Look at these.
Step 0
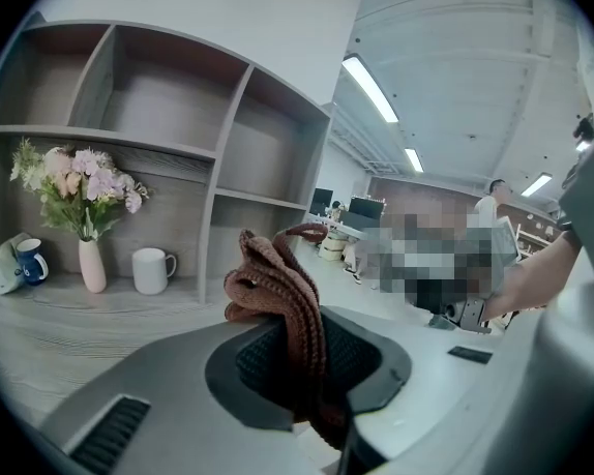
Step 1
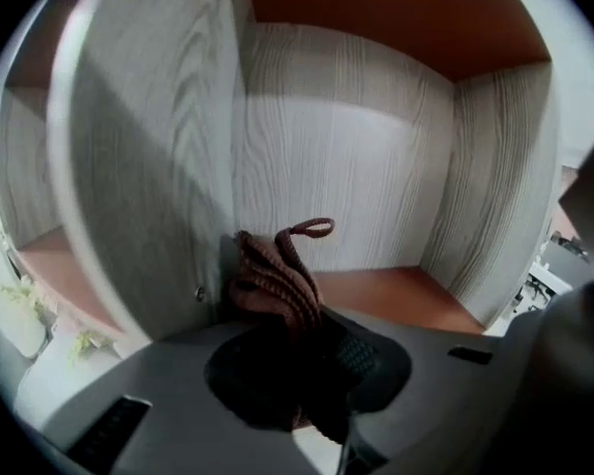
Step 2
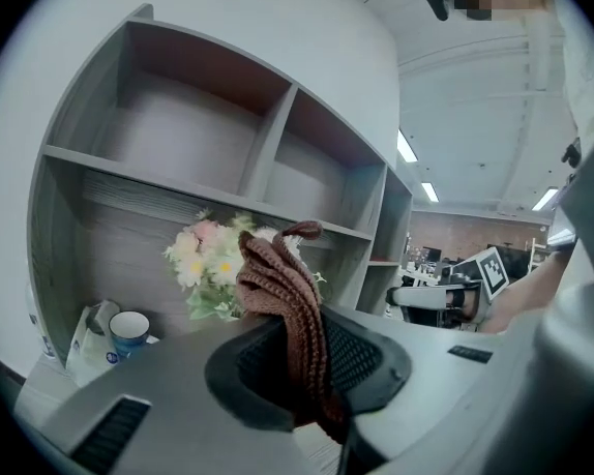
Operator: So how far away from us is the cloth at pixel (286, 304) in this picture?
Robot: 9.2 centimetres
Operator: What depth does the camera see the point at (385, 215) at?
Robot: 60.2 centimetres
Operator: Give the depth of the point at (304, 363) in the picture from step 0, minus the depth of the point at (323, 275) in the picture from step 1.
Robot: -9.0 centimetres
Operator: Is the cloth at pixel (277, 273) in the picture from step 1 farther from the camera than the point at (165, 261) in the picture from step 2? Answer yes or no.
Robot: no
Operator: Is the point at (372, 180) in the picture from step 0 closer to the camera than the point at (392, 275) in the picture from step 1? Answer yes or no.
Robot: no
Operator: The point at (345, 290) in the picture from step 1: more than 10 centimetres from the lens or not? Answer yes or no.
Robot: yes
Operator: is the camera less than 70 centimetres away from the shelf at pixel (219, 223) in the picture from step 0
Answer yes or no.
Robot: yes
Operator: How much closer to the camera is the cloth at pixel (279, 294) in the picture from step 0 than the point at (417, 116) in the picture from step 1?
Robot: 2.4 centimetres
